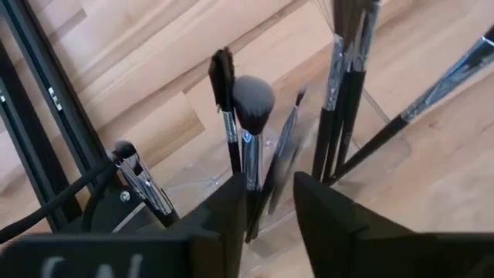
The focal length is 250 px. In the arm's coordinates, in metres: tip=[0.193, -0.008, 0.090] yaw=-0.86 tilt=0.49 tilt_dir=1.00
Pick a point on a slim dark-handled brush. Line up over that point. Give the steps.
Slim dark-handled brush: pixel (252, 95)
Spot straight below the gripper: (280, 177)
Gap right in the image ≈ -0.008 m
Gap up in the image ≈ 0.040 m
Image right, in the arm's axes = (cos(yaw), sin(yaw)) = (cos(-0.86), sin(-0.86)) = (0.652, -0.758)
Image up, in the arm's axes = (-sin(yaw), cos(yaw)) = (0.758, 0.652)
Move = gap right × image right + gap up × image up = -0.008 × (0.652, -0.758) + 0.040 × (0.758, 0.652) = (0.025, 0.032) m
Target = tip + move = (0.193, -0.008) + (0.025, 0.032) = (0.218, 0.024) m
Distance to move = √(0.025² + 0.032²) = 0.041 m
Lined up already (within 0.02 m)? 0.041 ≥ 0.02, so no
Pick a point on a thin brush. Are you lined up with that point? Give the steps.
Thin brush: pixel (282, 146)
Spot straight below the gripper: (280, 177)
Gap right in the image ≈ 0.002 m
Gap up in the image ≈ 0.027 m
Image right, in the arm's axes = (cos(yaw), sin(yaw)) = (cos(-0.86), sin(-0.86)) = (0.652, -0.758)
Image up, in the arm's axes = (-sin(yaw), cos(yaw)) = (0.758, 0.652)
Move = gap right × image right + gap up × image up = 0.002 × (0.652, -0.758) + 0.027 × (0.758, 0.652) = (0.022, 0.016) m
Target = tip + move = (0.193, -0.008) + (0.022, 0.016) = (0.215, 0.008) m
Distance to move = √(0.022² + 0.016²) = 0.027 m
Lined up (within 0.02 m)? 0.027 ≥ 0.02, so no
